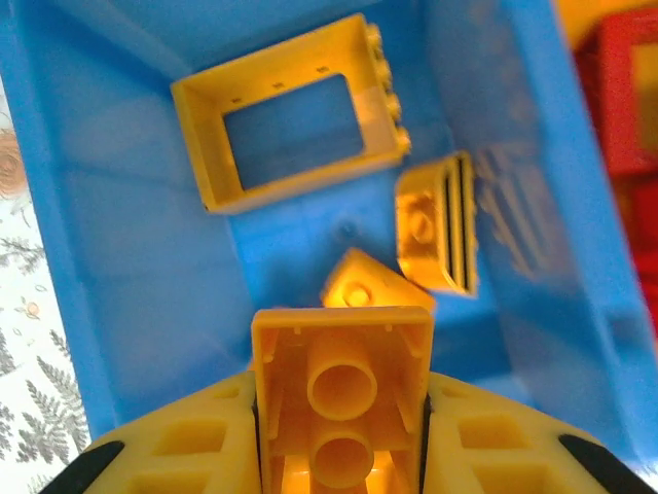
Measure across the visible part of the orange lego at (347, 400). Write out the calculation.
Actual size ≈ 3.0 cm
Edge pixels: (257, 400), (424, 400)
Apparent size = 424 - 257 = 167 px
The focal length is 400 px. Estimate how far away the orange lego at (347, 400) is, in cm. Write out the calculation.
Depth = focal length × actual size / apparent size = 400 × 3.0 / 167 = 7.2 cm
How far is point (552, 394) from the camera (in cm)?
14.2
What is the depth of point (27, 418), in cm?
25.5
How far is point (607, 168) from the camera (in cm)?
16.3
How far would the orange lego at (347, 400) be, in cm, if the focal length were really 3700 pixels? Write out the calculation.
Depth = focal length × actual size / apparent size = 3700 × 3.0 / 167 = 66.5 cm
